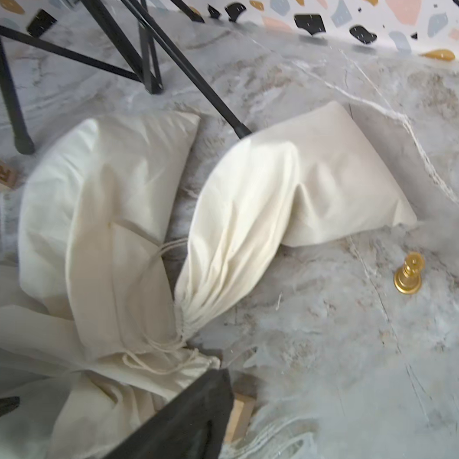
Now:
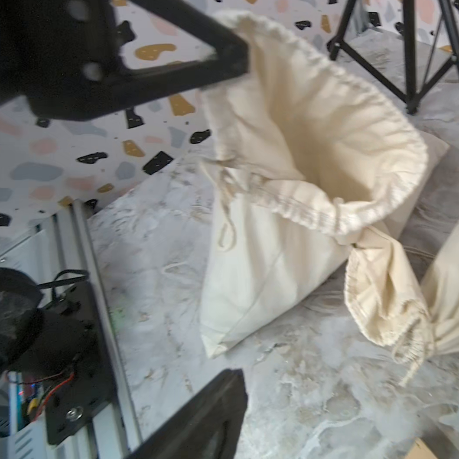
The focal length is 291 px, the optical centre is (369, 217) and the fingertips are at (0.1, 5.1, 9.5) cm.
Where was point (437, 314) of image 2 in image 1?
[195, 285]
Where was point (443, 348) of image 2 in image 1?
[214, 312]
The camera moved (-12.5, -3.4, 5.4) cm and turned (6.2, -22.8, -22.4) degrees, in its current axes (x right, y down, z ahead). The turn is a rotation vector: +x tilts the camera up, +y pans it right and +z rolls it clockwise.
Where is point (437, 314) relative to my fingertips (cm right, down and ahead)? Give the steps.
In image 1: (195, 285)
Lens distortion: small
Without the rotation = (195, 285) rotated by (-6.2, 22.8, 22.4) degrees = (308, 264)
Shift in x = 308 − 437 = -129 px
Pixels from centre = 308 − 369 = -61 px
Depth = (focal length × move right − pixels from centre × move ahead) / shift = (291 × (-12.5) − (-61) × 5.4) / (-129) = (-3637.5 − (-329.4)) / (-129) = -3308.1 / (-129) = 25.6 cm
Right of the camera ≈ 6.0 cm
Down from the camera ≈ 7.9 cm
Offset = (right, down, depth) − fingertips = (6.0, 7.9, 25.6) − (0.1, 5.1, 9.5) = (5.9, 2.8, 16.1) cm
Between the fingers? no
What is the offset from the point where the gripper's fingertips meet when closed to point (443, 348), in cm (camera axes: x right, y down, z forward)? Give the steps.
In image 1: (214, 312)
Lens distortion: small
Without the rotation = (214, 312) rotated by (-6.2, 22.8, 22.4) degrees = (311, 293)
Shift in x = 311 − 443 = -132 px
Pixels from centre = 311 − 369 = -58 px
Depth = (focal length × move right − pixels from centre × move ahead) / shift = (291 × (-12.5) − (-58) × 5.4) / (-132) = (-3637.5 − (-313.2)) / (-132) = -3324.3 / (-132) = 25.2 cm
Right of the camera ≈ 6.5 cm
Down from the camera ≈ 10.6 cm
Offset = (right, down, depth) − fingertips = (6.5, 10.6, 25.2) − (0.1, 5.1, 9.5) = (6.4, 5.5, 15.7) cm
Between the fingers? no
